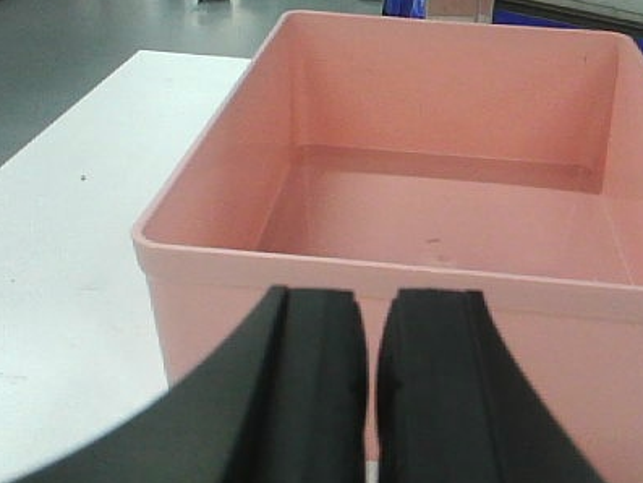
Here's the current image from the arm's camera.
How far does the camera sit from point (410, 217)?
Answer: 49.2 centimeters
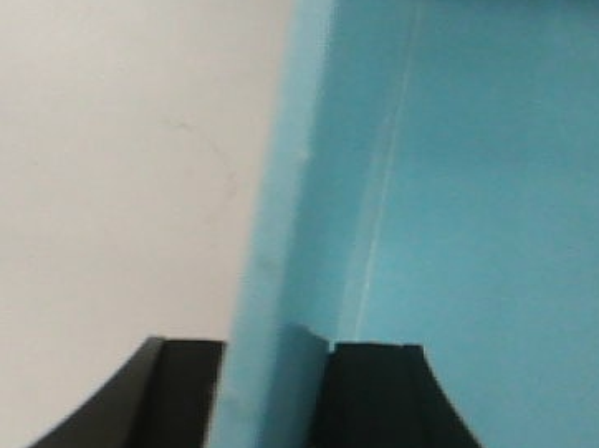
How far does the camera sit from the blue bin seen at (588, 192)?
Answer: 19.5 centimeters
